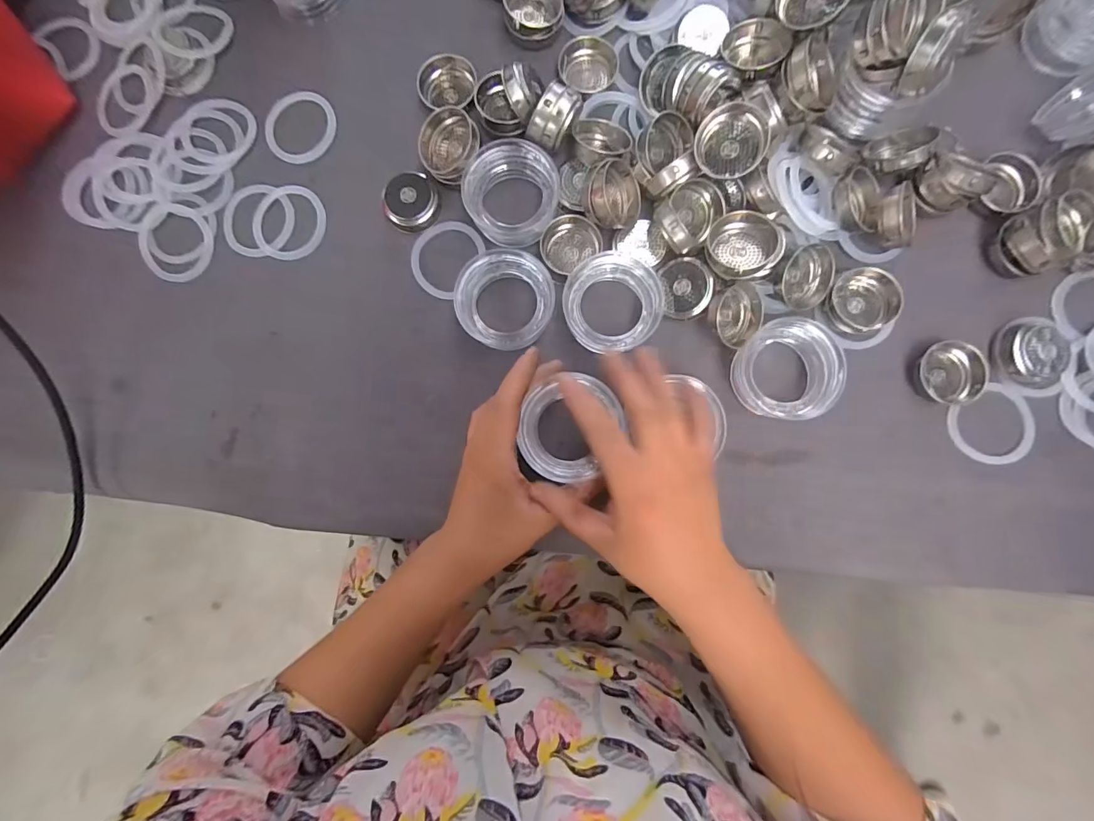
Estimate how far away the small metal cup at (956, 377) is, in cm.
32.5
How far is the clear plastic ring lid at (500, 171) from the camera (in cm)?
33.9
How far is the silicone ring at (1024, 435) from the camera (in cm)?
33.0
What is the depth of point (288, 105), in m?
0.365
